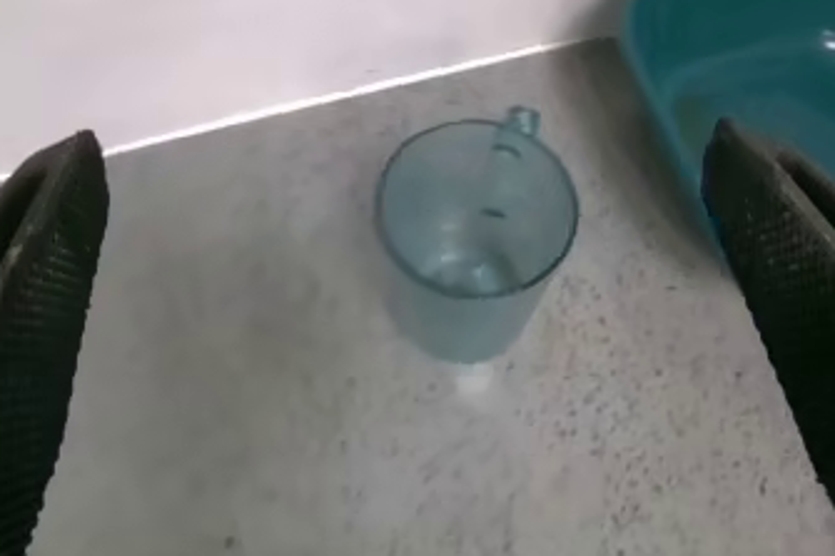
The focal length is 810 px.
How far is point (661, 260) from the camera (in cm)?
43.1
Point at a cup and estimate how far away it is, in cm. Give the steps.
Pixel: (474, 213)
Edges: (452, 122), (506, 348)
Apparent size = √((506 - 452)² + (348 - 122)²) = 232 px
Physical size ≈ 11.0 cm
Distance = focal length · physical size / apparent size = 810 · 11.0 / 232 = 38.4 cm
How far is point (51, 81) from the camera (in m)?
0.427
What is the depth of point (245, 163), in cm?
48.0
